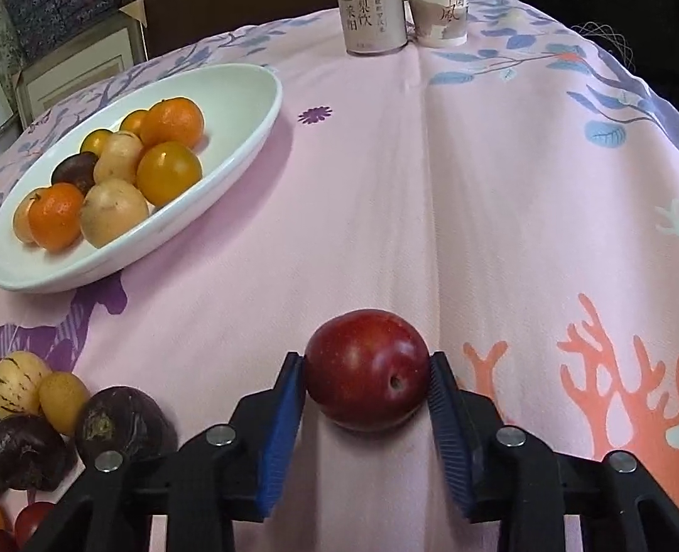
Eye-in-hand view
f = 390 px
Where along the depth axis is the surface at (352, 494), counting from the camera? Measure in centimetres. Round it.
It's 11 cm away.
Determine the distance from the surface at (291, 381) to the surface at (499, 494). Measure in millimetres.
Around 63 mm.
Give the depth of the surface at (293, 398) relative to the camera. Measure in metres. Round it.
Its depth is about 0.10 m.
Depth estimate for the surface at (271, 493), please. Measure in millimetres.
71 mm.
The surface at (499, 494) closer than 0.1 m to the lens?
yep
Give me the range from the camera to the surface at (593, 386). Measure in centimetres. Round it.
Depth: 11 cm.
